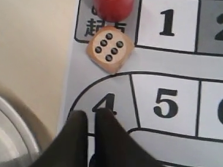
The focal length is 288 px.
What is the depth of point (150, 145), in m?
0.229
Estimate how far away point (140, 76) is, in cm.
23.8
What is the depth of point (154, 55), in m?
0.239
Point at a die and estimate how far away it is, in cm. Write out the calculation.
Pixel: (109, 49)
Endpoints: (96, 64), (122, 33)
Apparent span = √((122 - 96)² + (64 - 33)²) = 40 px
Physical span ≈ 3.0 cm
Depth = focal length × physical span / apparent span = 288 × 3.0 / 40 = 21.6 cm
